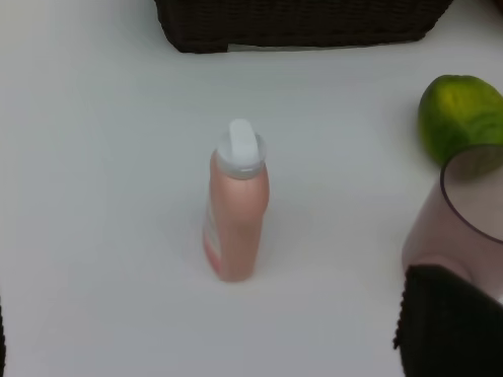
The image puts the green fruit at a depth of 43.6 cm.
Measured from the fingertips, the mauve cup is 25.5 cm away.
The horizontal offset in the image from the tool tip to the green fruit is 19.3 cm to the right.
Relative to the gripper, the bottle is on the right.
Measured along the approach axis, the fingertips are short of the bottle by 19.7 cm.
